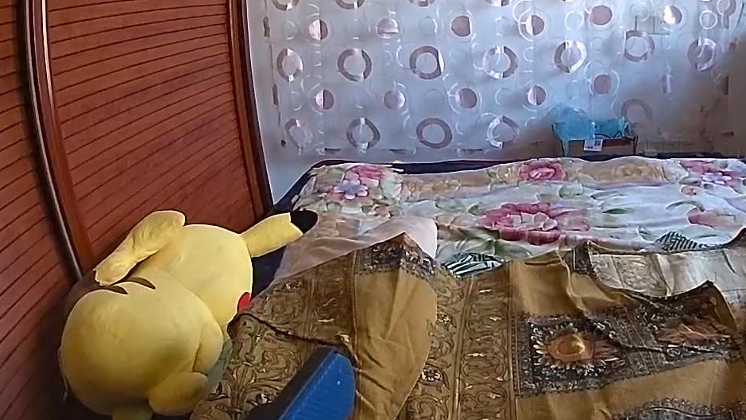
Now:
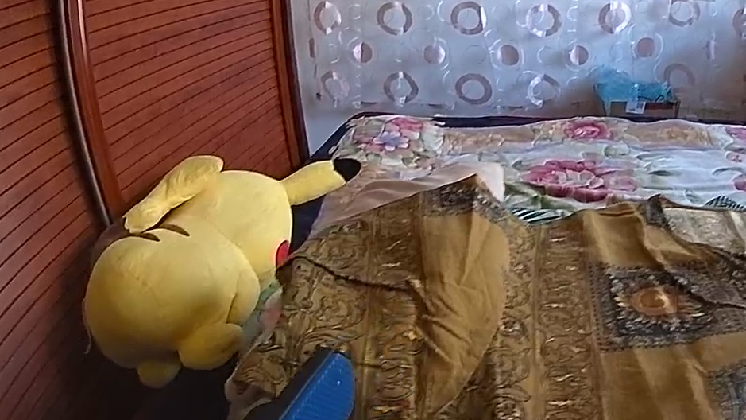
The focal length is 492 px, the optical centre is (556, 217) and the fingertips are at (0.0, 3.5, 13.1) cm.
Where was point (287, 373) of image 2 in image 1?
[233, 419]
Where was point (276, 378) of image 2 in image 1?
out of view
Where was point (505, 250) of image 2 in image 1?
[432, 303]
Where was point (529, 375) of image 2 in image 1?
out of view
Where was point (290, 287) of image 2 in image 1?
[236, 342]
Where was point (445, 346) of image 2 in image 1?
[369, 395]
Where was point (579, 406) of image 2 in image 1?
out of view
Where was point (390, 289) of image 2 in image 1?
[323, 344]
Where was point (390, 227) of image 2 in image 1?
[326, 285]
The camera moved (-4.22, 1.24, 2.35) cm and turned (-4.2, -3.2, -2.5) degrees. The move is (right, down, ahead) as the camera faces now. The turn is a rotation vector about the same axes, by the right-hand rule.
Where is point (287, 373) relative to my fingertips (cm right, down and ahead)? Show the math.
Match in image 1: (233, 419)
Lens distortion: too large to triangulate
Depth ≈ 22.4 cm
Right of the camera ≈ -14.3 cm
Down from the camera ≈ 8.3 cm
From the fingertips = (right, down, depth) − fingertips = (-14.3, 8.3, 22.4) − (0.0, 3.5, 13.1) = (-14.3, 4.8, 9.3) cm
Would the fingertips close on that exact spot? no
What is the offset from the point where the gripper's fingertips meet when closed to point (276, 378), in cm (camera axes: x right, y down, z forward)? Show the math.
Match in image 1: out of view, so can't triangulate
Depth ≈ 22.0 cm
Right of the camera ≈ -14.9 cm
Down from the camera ≈ 8.5 cm
From the fingertips = (right, down, depth) − fingertips = (-14.9, 8.5, 22.0) − (0.0, 3.5, 13.1) = (-14.9, 5.0, 8.9) cm
Would the fingertips close on that exact spot? no
